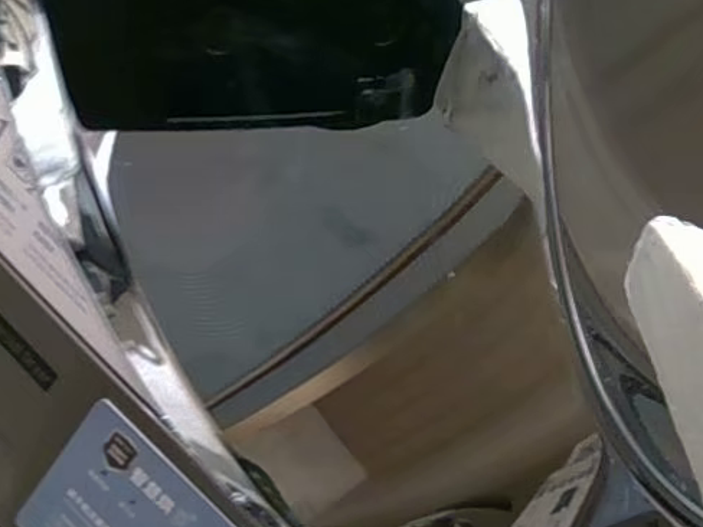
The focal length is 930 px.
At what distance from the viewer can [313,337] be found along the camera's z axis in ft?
1.436

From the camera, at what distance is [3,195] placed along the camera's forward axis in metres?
0.496

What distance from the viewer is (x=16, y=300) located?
500 millimetres

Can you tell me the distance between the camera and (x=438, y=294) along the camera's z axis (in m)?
0.440

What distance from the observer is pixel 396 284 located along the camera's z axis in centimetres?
44.0

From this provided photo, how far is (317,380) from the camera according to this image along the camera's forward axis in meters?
0.440

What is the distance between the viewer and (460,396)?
1.424 ft
